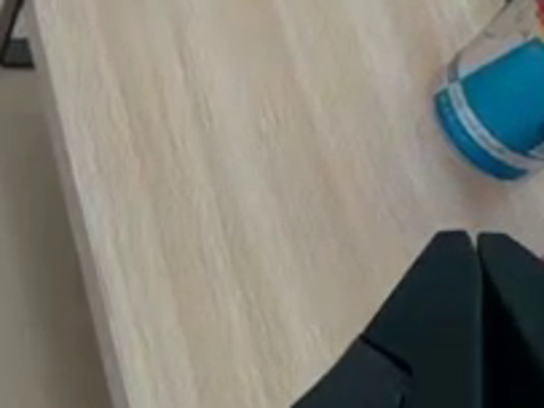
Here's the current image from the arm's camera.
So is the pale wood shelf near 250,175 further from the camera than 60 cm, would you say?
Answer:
nope
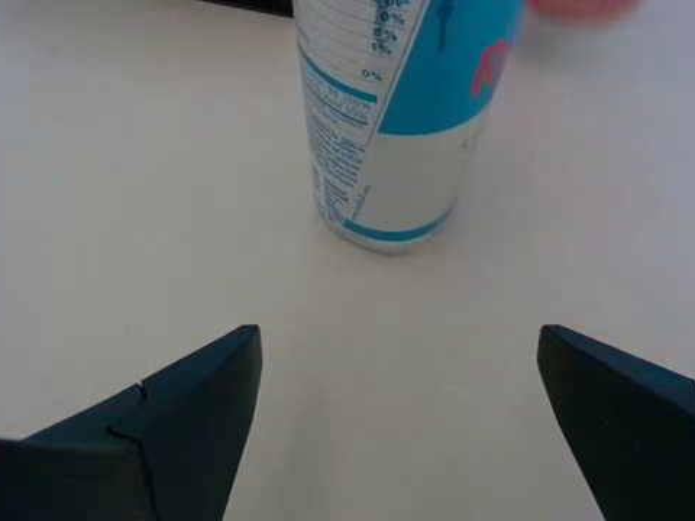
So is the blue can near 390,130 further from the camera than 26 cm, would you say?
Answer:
nope
